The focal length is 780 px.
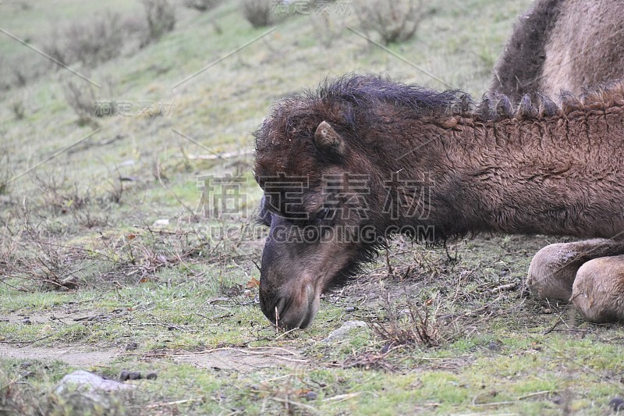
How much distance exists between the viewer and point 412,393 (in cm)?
366

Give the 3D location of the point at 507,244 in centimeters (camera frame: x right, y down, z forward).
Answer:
(168, 31, 670)

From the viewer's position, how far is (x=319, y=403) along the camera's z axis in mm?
3627

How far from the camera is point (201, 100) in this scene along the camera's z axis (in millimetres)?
14508

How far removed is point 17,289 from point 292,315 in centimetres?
339

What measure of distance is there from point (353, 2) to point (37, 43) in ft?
45.5

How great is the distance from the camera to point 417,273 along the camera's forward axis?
20.3ft

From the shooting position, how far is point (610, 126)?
4547mm

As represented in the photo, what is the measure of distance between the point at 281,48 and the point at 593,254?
1207cm

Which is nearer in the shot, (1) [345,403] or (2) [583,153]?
(1) [345,403]

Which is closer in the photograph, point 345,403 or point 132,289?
point 345,403

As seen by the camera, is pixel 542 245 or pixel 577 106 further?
pixel 542 245

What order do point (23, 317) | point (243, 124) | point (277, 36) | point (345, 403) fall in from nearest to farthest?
point (345, 403) → point (23, 317) → point (243, 124) → point (277, 36)

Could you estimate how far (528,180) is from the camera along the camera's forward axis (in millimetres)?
4461

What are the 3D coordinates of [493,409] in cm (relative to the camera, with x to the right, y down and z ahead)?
(80, 89, 346)

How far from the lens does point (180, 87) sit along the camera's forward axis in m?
16.2

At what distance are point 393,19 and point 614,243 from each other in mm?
10307

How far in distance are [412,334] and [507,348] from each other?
524 mm

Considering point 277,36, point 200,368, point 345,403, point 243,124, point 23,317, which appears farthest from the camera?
point 277,36

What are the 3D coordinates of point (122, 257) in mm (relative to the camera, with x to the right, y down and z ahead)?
(-1785, 464, 7359)

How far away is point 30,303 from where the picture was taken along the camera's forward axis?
20.8 ft

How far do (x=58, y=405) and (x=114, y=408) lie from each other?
0.79ft

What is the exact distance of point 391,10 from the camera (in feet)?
47.1
